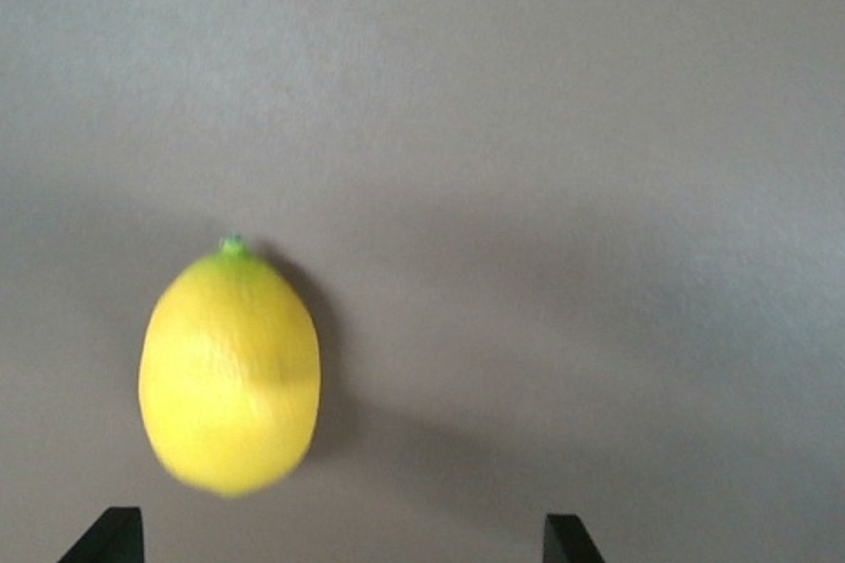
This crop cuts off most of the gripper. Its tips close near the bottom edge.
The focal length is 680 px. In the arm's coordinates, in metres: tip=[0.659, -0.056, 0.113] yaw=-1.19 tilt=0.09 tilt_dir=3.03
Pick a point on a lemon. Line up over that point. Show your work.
Lemon: at (228, 391)
Going straight down, the gripper lands at: (373, 396)
Gap right in the picture ≈ -0.040 m
Gap up in the picture ≈ 0.025 m
Picture right, in the arm's axes = (cos(yaw), sin(yaw)) = (cos(-1.19), sin(-1.19)) = (0.372, -0.928)
Picture up, in the arm's axes = (-sin(yaw), cos(yaw)) = (0.928, 0.372)
Move = gap right * picture right + gap up * picture up = -0.040 * (0.372, -0.928) + 0.025 * (0.928, 0.372) = (0.008, 0.046) m
Target = tip + move = (0.659, -0.056) + (0.008, 0.046) = (0.667, -0.010) m
Distance to move = sqrt(0.008^2 + 0.046^2) = 0.047 m
Lined up before moving (within 0.02 m)? 0.047 >= 0.02, so no
